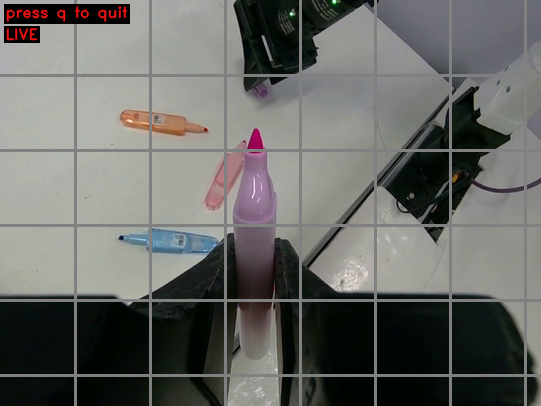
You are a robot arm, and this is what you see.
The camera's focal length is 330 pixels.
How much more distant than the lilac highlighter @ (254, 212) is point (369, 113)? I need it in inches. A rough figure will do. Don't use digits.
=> Nineteen inches.
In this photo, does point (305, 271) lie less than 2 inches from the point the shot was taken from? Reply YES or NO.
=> NO.
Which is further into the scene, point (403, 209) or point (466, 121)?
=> Point (403, 209).
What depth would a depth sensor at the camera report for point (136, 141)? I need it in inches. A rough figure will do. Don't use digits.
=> Seventeen inches.
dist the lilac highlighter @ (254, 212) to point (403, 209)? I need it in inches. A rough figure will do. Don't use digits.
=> Eighteen inches.
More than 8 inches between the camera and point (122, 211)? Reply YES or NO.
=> YES.
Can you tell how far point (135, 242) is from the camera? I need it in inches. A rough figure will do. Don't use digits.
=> Fifteen inches.
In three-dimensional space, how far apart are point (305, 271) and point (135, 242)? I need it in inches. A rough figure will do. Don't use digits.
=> Thirteen inches.
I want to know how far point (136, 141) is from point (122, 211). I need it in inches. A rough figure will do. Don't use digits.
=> Four inches.
